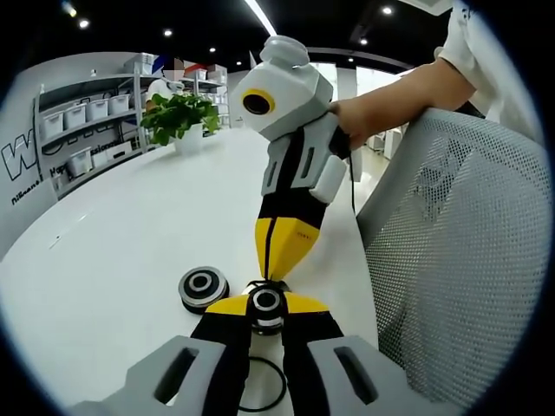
Of point (349, 208) and point (374, 157), the one with the larger depth is point (374, 157).
Point (344, 84) is more remote from the camera than point (174, 217) by 158.4 inches.
Comparing point (224, 74) and point (394, 197), the smaller distance from the camera belongs to point (394, 197).
Seen from the camera, point (290, 305) lies at a depth of 3.7 inches.
The segment joining point (174, 217) and point (394, 197) has a length of 12.4 inches.
